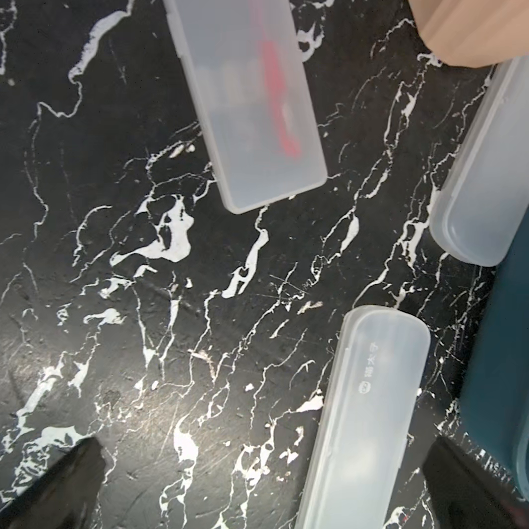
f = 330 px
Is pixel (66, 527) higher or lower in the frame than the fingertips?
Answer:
Lower
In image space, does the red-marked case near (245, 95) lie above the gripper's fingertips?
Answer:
Yes
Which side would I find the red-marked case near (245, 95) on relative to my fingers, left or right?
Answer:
Left
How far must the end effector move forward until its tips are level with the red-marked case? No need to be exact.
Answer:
15 cm
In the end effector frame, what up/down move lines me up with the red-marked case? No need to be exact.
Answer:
Up 8 cm
